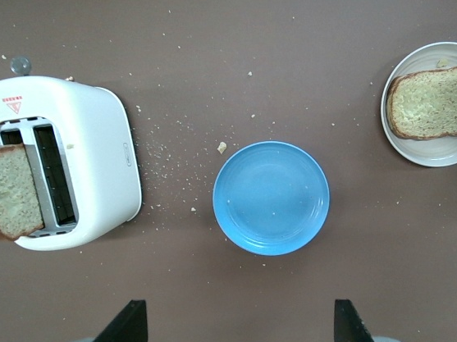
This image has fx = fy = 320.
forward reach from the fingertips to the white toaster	24.6 cm.
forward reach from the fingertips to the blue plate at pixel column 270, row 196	39.5 cm.
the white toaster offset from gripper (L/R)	Left by 21.1 cm.
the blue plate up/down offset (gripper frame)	Up by 1.0 cm.
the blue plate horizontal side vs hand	Right.
